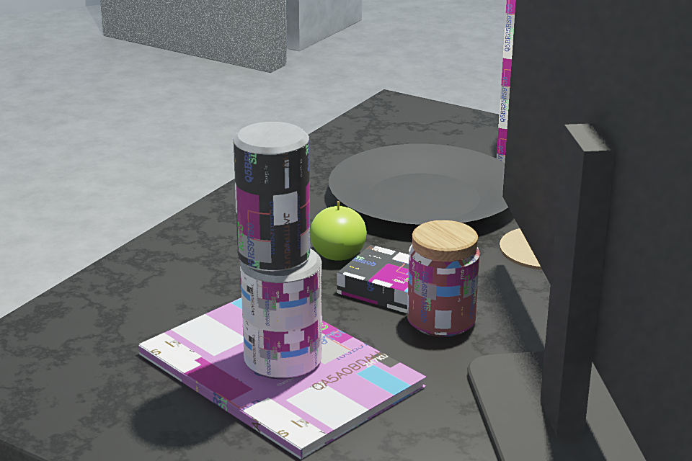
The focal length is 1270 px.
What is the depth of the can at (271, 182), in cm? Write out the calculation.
Actual size ≈ 13.4 cm
Endpoints: (271, 121), (273, 272)
Apparent size = √((273 - 271)² + (272 - 121)²) = 151 px
Distance from the camera = focal length × actual size / apparent size = 1270 × 13.4 / 151 = 112.7 cm
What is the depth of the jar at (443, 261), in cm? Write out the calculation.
Actual size ≈ 11.5 cm
Endpoints: (441, 336), (445, 220)
Apparent size = √((445 - 441)² + (336 - 220)²) = 116 px
Distance from the camera = focal length × actual size / apparent size = 1270 × 11.5 / 116 = 125.9 cm
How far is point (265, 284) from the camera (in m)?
1.129
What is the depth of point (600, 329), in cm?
105.0
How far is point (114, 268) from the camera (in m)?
1.391
